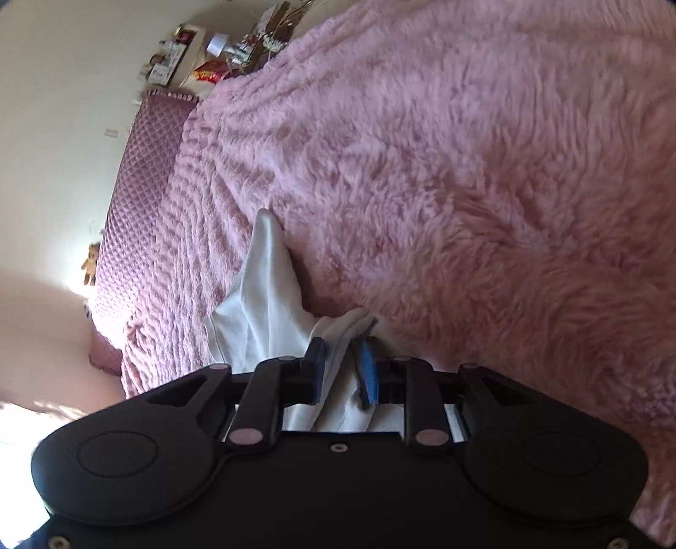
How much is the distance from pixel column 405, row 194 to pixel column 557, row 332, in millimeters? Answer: 96 millimeters or so.
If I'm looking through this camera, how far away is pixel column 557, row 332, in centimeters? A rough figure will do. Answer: It's 8 centimeters away.
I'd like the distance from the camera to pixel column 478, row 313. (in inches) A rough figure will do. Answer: Roughly 4 inches.
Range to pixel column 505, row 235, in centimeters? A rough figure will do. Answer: Roughly 10 centimeters.
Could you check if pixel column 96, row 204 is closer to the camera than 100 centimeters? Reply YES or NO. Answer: NO
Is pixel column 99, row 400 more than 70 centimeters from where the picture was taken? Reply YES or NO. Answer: YES
